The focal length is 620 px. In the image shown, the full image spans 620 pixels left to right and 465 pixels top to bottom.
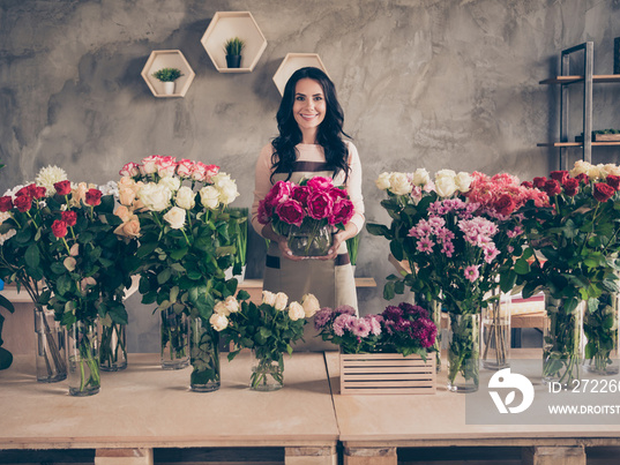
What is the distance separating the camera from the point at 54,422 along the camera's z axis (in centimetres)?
136

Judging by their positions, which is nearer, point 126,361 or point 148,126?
point 126,361

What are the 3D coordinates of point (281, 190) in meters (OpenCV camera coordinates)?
(-0.07, -0.11, 1.60)

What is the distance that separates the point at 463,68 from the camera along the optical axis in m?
4.18

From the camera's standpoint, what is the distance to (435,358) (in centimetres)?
155

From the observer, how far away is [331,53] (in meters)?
4.14

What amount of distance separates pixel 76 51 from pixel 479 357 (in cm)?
358

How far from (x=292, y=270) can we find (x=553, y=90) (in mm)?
2668

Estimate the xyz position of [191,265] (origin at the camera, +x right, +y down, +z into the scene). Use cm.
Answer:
(-28, 8, 148)

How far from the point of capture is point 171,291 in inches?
57.8

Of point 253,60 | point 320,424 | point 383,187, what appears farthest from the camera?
point 253,60

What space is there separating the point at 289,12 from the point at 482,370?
3.12 m

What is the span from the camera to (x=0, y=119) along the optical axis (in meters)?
4.15

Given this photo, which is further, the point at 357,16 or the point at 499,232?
the point at 357,16

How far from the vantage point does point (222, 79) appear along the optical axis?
4177 mm

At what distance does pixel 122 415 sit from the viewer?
4.60ft

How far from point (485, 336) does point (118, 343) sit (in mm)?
990

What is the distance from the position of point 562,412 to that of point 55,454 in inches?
46.7

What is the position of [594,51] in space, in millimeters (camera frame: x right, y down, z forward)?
(1875, -1199, 4181)

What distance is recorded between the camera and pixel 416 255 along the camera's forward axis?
1.60m

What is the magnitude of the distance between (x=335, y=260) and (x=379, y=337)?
0.92m

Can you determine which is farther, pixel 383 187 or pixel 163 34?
pixel 163 34

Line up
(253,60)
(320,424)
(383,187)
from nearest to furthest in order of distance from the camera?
(320,424) < (383,187) < (253,60)
